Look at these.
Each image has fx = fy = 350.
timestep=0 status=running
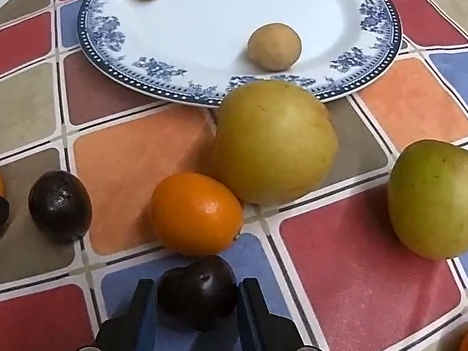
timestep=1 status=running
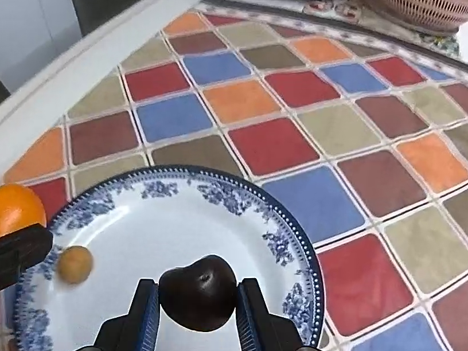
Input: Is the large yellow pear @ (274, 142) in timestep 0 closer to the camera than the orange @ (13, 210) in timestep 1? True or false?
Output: True.
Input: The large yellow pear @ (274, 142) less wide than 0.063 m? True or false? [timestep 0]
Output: True.
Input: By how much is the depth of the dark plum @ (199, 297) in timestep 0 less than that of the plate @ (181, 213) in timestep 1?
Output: 0.164 m.
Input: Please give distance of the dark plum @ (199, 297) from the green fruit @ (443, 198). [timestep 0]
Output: 0.092 m.
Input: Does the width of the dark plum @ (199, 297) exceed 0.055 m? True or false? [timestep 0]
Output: False.
